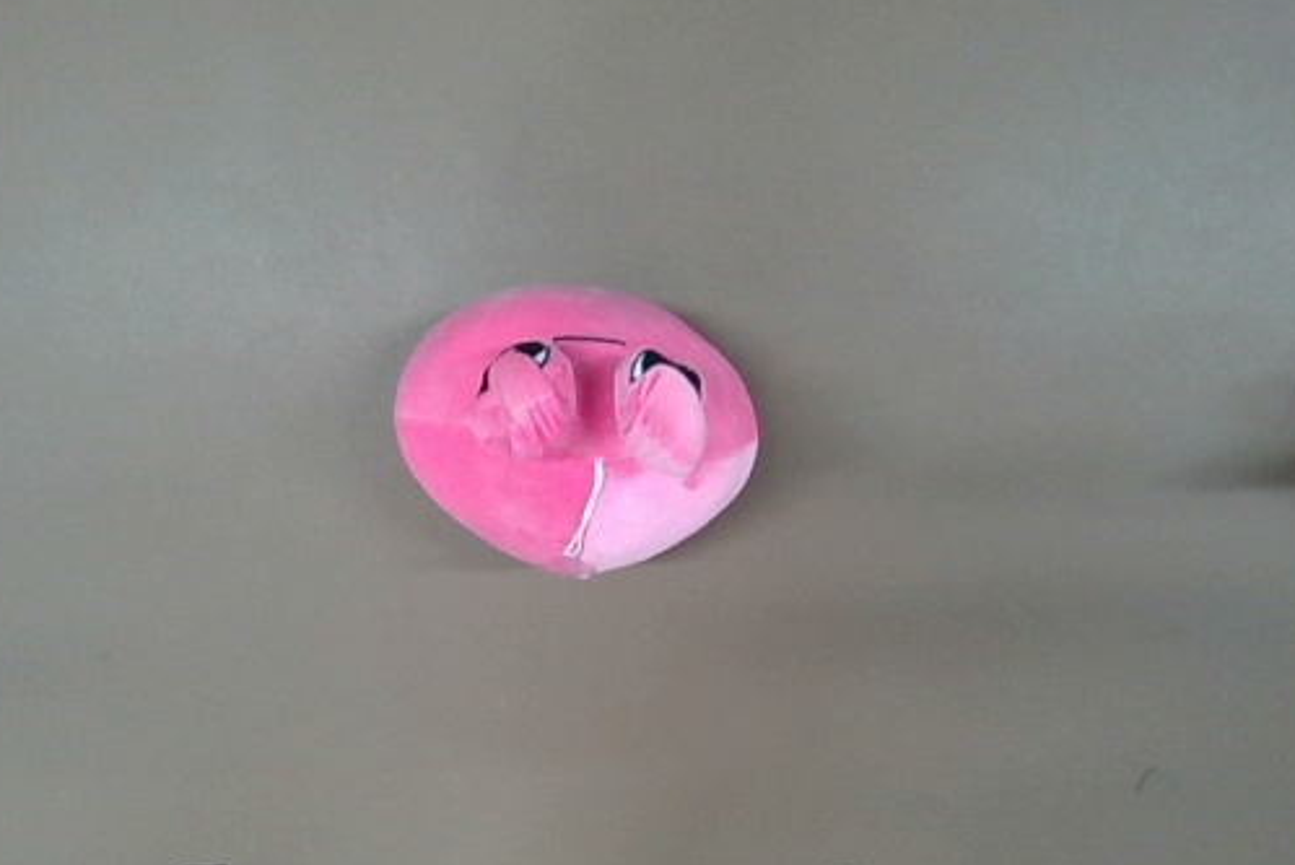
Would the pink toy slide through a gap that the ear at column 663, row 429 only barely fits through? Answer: no
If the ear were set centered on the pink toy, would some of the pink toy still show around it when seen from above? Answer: yes
